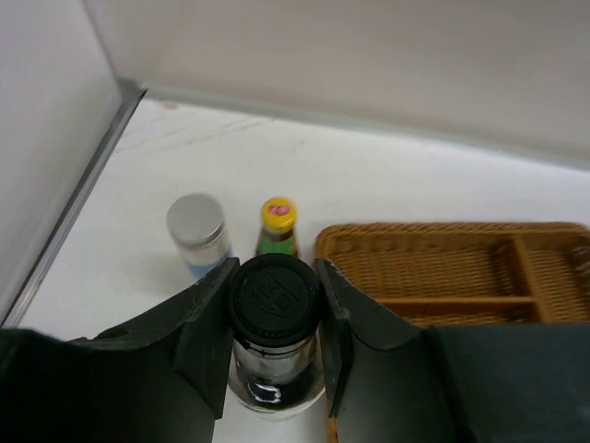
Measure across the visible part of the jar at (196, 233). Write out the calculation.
True size ≈ 5.4 cm
Edges: (177, 245), (224, 218)
Apparent size = √((224 - 177)² + (245 - 218)²) = 54 px
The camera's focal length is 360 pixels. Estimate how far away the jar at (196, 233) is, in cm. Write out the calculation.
Distance from the camera = focal length × true size / apparent size = 360 × 5.4 / 54 = 36.0 cm
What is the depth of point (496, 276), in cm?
50.1
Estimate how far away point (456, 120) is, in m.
0.612
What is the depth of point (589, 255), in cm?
48.9
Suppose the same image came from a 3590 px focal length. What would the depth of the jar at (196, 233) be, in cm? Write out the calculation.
Distance from the camera = focal length × true size / apparent size = 3590 × 5.4 / 54 = 359.0 cm
